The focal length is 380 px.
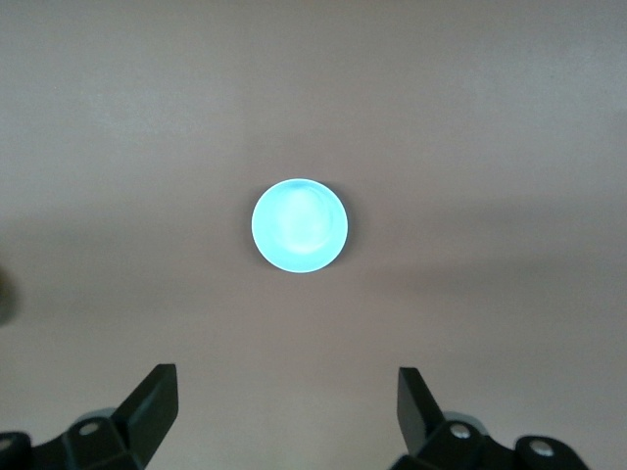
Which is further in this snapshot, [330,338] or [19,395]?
[19,395]

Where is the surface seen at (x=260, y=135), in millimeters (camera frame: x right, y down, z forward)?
(-72, -130, 489)

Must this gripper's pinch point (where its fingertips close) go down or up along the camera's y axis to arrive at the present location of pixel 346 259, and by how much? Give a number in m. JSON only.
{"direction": "up", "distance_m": 0.027}

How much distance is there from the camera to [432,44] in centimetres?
45.6

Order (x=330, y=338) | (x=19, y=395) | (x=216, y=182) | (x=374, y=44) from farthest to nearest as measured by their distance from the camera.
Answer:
1. (x=19, y=395)
2. (x=330, y=338)
3. (x=216, y=182)
4. (x=374, y=44)

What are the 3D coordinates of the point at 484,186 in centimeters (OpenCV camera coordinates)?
(22.1, -6.6, 49.5)

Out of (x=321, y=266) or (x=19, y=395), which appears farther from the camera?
(x=19, y=395)

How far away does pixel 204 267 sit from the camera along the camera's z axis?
0.535 meters

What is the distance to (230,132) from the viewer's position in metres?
0.489

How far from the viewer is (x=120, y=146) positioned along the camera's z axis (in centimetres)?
49.8

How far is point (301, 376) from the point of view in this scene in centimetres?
57.1

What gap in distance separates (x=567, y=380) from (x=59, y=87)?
32.13 inches

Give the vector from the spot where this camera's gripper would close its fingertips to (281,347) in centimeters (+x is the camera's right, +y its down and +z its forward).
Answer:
(-4.0, 10.4, 39.7)

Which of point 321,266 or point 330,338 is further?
point 330,338

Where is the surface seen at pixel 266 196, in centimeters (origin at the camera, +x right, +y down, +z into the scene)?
(-6.2, -5.1, 48.4)

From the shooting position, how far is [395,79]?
46.7 cm

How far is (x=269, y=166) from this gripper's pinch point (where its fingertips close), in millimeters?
370

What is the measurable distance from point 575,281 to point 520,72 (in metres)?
0.291

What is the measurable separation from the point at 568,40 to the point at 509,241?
0.829 ft

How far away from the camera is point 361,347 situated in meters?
0.556

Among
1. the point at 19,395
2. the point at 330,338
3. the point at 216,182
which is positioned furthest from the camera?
the point at 19,395

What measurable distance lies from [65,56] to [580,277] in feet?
2.429

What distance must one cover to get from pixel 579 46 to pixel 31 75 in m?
0.681

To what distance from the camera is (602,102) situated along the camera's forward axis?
1.527 feet

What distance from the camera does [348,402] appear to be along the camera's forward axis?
22.82 inches

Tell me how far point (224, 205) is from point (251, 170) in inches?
2.34

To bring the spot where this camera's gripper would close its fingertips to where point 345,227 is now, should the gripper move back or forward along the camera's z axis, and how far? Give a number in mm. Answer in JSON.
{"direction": "forward", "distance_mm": 315}
